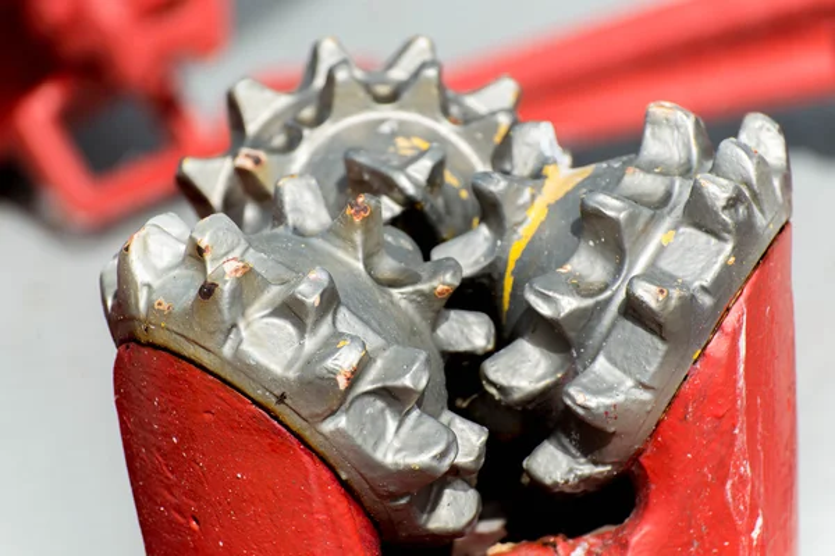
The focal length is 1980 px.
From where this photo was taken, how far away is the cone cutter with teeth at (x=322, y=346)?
Relative to the camera, the cone cutter with teeth at (x=322, y=346) sits at a depth of 51.0 cm.
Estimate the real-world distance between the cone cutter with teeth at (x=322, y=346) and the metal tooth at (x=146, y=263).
The distance separating the cone cutter with teeth at (x=322, y=346) and the metal tooth at (x=146, y=263) is roughly 5.7 cm.
